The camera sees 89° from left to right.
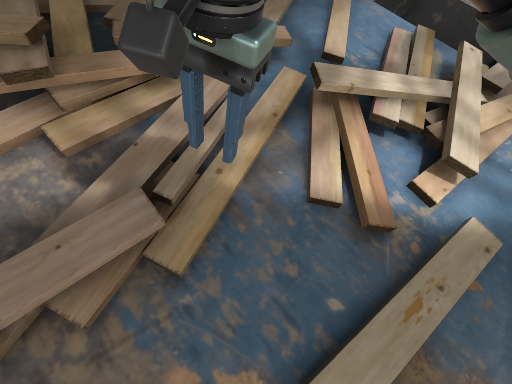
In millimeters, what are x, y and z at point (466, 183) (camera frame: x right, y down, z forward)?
(376, -15, 462)

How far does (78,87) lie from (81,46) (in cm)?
10.4

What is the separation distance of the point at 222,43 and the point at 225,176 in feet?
0.679

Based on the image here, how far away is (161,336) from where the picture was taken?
0.273 m

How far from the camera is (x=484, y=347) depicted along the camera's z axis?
0.320 m

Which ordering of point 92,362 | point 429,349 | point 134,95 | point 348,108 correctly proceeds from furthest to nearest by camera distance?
point 348,108
point 134,95
point 429,349
point 92,362

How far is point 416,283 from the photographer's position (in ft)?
1.089

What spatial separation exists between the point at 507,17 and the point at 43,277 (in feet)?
1.262

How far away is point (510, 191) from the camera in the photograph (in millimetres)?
470

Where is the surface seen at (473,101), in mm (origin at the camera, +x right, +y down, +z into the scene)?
(422, -175, 502)

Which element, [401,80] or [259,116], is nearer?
[259,116]

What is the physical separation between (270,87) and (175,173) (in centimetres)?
26.3

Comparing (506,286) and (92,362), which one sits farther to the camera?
(506,286)

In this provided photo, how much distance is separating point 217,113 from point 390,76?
33.8cm

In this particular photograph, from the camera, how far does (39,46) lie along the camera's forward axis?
37.8cm

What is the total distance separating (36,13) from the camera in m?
0.433

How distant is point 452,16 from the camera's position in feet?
3.895

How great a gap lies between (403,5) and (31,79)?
1499 millimetres

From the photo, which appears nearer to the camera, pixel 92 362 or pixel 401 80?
pixel 92 362

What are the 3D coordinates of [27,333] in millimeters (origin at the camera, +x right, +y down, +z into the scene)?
(-226, 140, 256)

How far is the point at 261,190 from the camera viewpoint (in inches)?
15.16

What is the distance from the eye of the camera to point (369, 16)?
746 mm

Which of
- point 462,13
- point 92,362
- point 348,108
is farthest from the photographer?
point 462,13
